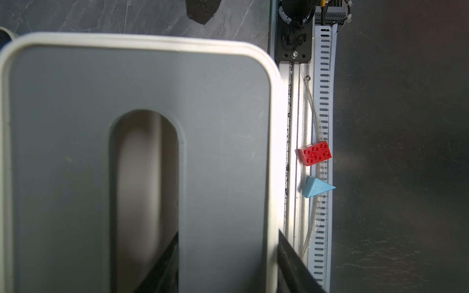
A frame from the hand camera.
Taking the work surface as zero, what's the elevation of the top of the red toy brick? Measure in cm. 2.6 cm
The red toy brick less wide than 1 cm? no
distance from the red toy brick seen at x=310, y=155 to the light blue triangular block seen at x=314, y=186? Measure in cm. 5.4 cm
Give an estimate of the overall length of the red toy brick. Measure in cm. 5.3 cm
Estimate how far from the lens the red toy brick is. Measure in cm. 31.1 cm
